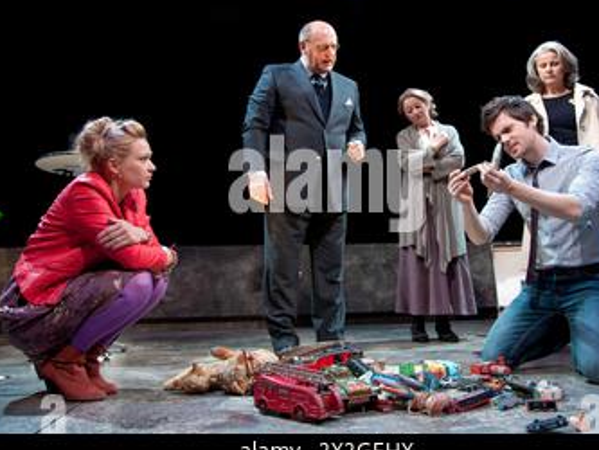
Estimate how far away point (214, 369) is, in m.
2.072
